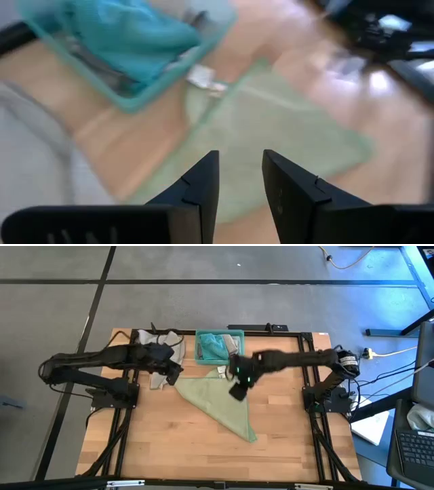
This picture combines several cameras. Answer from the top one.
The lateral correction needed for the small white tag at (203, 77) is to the left.
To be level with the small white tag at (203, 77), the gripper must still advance 29.2 cm.
